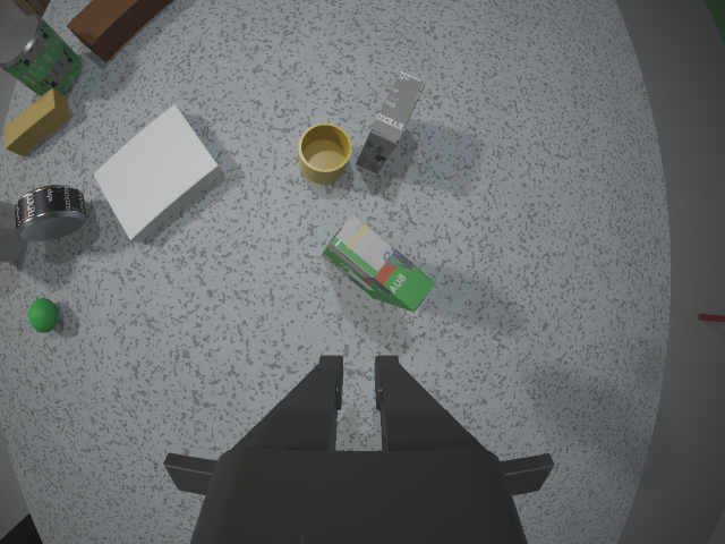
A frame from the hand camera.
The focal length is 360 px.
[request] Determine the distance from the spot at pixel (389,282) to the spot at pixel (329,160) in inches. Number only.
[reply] 7
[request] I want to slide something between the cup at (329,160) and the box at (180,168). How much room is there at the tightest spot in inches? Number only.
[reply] 3
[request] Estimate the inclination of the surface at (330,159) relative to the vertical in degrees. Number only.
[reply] 90
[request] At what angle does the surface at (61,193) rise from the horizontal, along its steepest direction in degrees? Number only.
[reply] 60
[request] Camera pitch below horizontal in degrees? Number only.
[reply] 81
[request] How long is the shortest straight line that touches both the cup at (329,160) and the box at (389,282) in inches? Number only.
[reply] 2
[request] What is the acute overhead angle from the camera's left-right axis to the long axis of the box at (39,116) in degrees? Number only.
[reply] 26
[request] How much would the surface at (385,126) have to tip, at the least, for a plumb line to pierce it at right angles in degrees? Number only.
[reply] 0
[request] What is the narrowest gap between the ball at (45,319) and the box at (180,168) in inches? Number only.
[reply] 5
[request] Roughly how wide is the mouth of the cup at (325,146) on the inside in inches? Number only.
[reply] 2
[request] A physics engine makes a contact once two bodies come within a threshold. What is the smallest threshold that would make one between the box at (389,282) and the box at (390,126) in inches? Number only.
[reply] 3
